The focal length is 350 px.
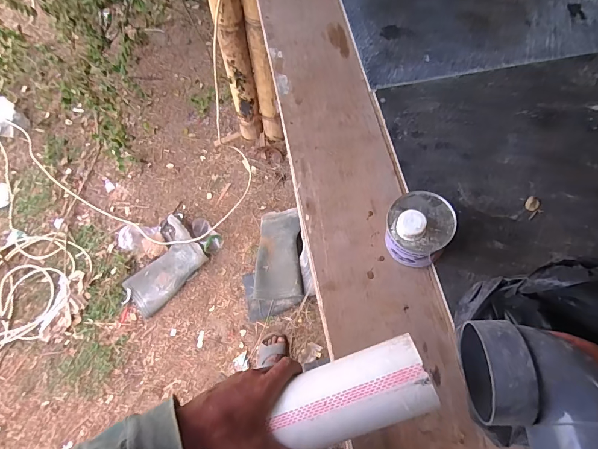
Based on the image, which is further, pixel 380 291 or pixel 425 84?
pixel 425 84

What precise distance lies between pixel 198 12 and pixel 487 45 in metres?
1.77

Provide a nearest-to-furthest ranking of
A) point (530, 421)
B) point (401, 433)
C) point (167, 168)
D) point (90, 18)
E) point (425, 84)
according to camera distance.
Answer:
1. point (530, 421)
2. point (401, 433)
3. point (425, 84)
4. point (90, 18)
5. point (167, 168)

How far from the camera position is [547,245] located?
595mm

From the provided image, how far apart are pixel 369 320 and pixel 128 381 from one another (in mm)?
1205

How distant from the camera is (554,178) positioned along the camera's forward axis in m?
0.66

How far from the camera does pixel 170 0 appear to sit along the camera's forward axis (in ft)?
6.38

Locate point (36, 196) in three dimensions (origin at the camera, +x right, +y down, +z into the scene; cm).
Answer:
(-127.0, -13.6, 170.7)

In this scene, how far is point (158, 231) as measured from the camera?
1.59 metres

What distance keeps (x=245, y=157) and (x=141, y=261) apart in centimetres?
65.3

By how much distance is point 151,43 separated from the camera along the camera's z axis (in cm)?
197.0

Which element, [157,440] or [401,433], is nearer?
[157,440]

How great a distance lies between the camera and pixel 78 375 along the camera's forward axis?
139.1cm

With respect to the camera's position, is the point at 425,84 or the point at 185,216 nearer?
the point at 425,84

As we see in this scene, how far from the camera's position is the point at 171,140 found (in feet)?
5.72

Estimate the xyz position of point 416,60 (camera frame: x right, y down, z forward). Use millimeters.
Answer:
(258, -360, 773)

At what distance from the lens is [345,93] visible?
760 mm

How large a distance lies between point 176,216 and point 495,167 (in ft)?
4.35

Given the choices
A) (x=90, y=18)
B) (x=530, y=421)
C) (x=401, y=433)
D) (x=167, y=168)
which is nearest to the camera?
(x=530, y=421)

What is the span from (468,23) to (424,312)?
66.0 centimetres

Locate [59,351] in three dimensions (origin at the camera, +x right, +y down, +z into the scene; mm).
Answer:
(-965, 512, 1425)

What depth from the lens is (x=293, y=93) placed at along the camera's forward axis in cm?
76.4

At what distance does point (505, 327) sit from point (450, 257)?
0.945ft
